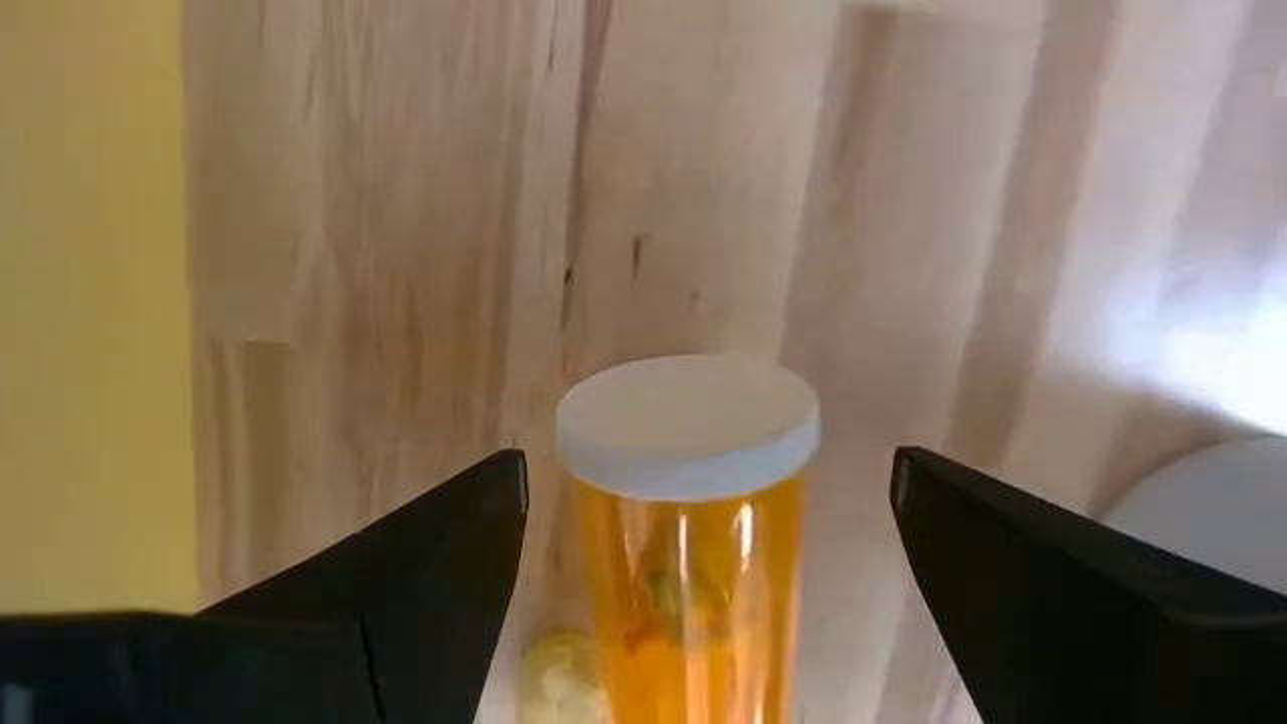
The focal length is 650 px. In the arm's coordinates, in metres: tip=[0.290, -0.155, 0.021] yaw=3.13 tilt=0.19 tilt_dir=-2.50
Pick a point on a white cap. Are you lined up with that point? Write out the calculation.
White cap: at (688, 419)
Going straight down, the gripper lands at: (720, 470)
Error right in the picture ≈ -0.005 m
Error up in the picture ≈ 0.009 m
Picture right, in the arm's axes = (cos(yaw), sin(yaw)) = (cos(3.13), sin(3.13)) = (-1.000, 0.012)
Picture up, in the arm's axes = (-sin(yaw), cos(yaw)) = (-0.012, -1.000)
Move = error right * picture right + error up * picture up = -0.005 * (-1.000, 0.012) + 0.009 * (-0.012, -1.000) = (0.005, -0.009) m
Goal = tip + move = (0.290, -0.155) + (0.005, -0.009) = (0.295, -0.164) m
Length of the move = sqrt(0.005^2 + (-0.009)^2) = 0.010 m
Lined up (within 0.02 m)? 0.010 < 0.02, so yes
